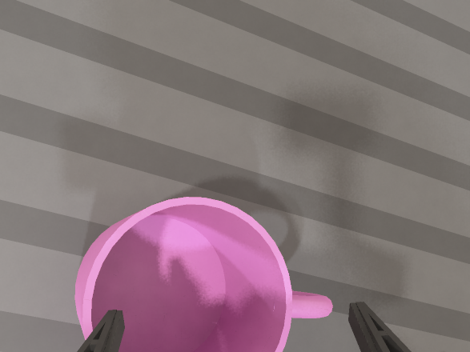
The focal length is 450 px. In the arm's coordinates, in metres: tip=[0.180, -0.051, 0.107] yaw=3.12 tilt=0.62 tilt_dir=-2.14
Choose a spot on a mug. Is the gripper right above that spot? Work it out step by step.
Mug: pixel (192, 294)
Going straight down, the gripper lands at: (179, 294)
Error right in the image ~ 0.007 m
Error up in the image ~ -0.001 m
Image right, in the arm's axes = (cos(yaw), sin(yaw)) = (cos(3.12), sin(3.12)) = (-1.000, 0.022)
Image up, in the arm's axes = (-sin(yaw), cos(yaw)) = (-0.022, -1.000)
Move = error right * image right + error up * image up = 0.007 * (-1.000, 0.022) + (-0.001) * (-0.022, -1.000) = (-0.007, 0.001) m
Goal = tip + move = (0.180, -0.051) + (-0.007, 0.001) = (0.173, -0.050) m
Length of the move = sqrt((-0.007)**2 + 0.001**2) = 0.007 m
Lined up (within 0.02 m)? 0.007 < 0.02, so yes
